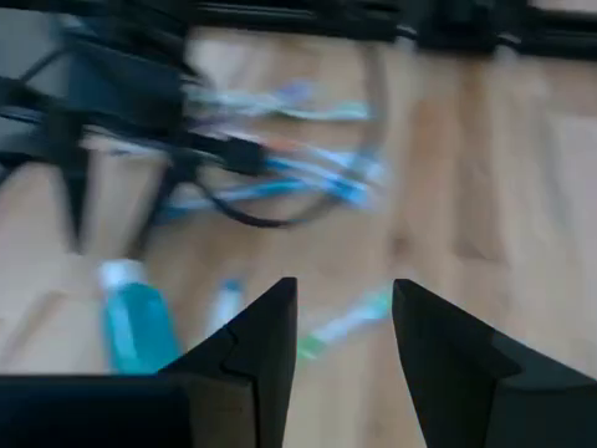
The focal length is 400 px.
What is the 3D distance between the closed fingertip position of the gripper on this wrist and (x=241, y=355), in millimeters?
50

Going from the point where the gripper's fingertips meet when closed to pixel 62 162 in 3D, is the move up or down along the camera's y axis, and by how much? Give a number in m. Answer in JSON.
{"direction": "up", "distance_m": 0.056}

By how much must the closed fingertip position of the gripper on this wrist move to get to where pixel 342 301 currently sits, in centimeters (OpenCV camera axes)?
(1.6, 3.2, 15.3)

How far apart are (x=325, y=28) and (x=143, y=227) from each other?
0.323m

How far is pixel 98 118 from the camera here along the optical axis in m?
0.243

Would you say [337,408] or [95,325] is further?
[95,325]

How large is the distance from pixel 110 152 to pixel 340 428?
300mm

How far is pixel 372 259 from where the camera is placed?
0.282 metres

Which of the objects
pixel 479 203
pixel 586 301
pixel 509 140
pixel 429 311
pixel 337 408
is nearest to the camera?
pixel 429 311

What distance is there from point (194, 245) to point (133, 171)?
10.4 cm

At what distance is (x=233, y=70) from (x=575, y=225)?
359 mm

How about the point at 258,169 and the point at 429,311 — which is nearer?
the point at 429,311

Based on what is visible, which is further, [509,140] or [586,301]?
[509,140]

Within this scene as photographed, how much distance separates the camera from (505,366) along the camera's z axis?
6.0 cm

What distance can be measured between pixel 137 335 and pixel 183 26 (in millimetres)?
193

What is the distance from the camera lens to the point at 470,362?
0.063 metres

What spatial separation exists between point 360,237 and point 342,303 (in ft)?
0.182

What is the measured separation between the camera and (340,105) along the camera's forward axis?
39.5 centimetres

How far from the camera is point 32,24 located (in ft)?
1.789

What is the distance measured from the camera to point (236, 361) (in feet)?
0.203

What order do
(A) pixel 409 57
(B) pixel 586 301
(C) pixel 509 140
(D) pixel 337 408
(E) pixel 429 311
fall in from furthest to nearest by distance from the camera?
(A) pixel 409 57, (C) pixel 509 140, (B) pixel 586 301, (D) pixel 337 408, (E) pixel 429 311

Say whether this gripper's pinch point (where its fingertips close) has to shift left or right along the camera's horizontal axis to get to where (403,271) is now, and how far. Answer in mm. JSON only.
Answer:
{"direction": "right", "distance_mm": 59}

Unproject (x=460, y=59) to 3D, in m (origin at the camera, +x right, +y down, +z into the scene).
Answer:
(0.180, -0.182, 0.439)

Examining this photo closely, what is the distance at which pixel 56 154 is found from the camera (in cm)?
24.1

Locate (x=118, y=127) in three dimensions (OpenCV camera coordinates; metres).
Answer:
(-0.110, -0.059, 0.248)

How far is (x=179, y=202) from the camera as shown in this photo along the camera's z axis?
0.324 m

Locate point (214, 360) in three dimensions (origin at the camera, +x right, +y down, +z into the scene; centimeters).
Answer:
(-1.3, 2.1, 6.2)
